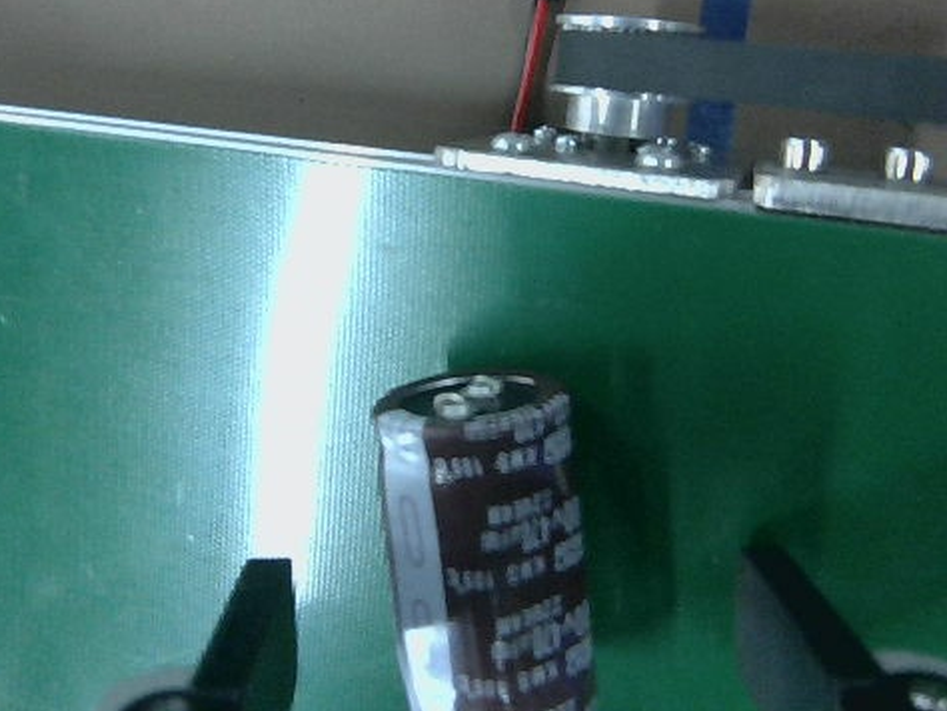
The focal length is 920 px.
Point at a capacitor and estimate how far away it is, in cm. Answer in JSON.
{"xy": [488, 548], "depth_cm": 13.0}
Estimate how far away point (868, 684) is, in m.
0.11
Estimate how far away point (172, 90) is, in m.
0.25
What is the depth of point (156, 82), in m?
0.25
